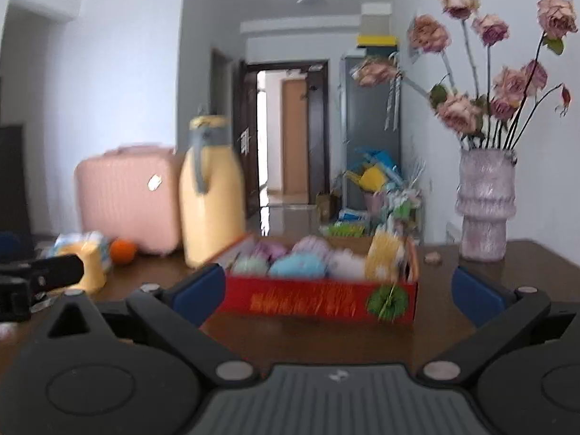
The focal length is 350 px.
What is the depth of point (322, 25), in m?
4.366
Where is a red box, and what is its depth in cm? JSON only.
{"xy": [340, 300], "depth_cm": 46.2}
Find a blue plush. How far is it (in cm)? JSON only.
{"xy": [306, 266], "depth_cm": 53.2}
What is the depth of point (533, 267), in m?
0.631
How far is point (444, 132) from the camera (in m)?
1.770
